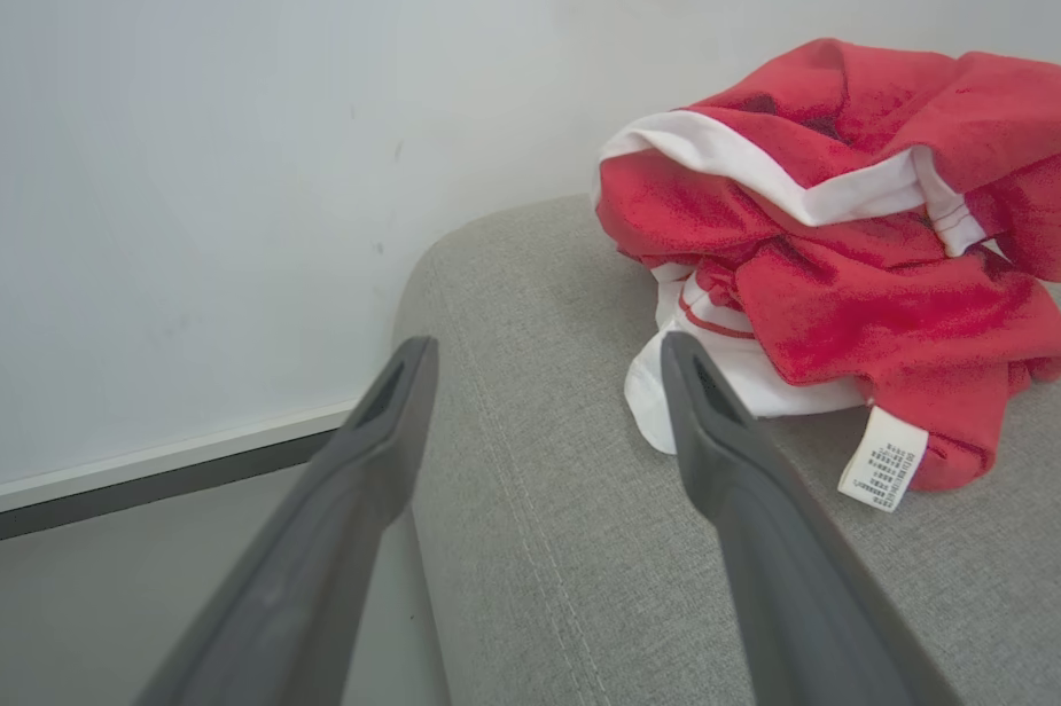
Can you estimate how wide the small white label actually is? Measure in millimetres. 19 mm.
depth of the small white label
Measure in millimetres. 170 mm.
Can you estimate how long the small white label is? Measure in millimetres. 27 mm.
